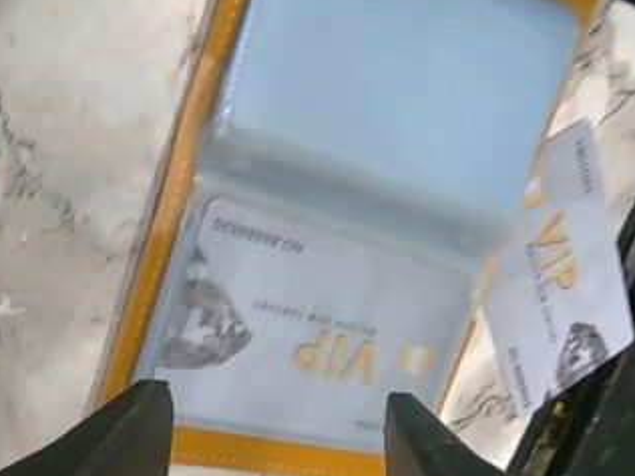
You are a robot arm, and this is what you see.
measured depth of pixel (513, 179) (centimeters)	22.3
direct distance pixel (374, 19)–pixel (131, 23) (centimeters)	5.7
lens-to-pixel (131, 23) distance (centimeters)	17.9
dist pixel (262, 131) to pixel (13, 448) (centimeters)	9.7
pixel (262, 131) vs pixel (521, 95) nearer	pixel (262, 131)
pixel (457, 61) distance from lens (centimeters)	20.7
d(pixel (521, 95), pixel (457, 61)) (centimeters)	2.3
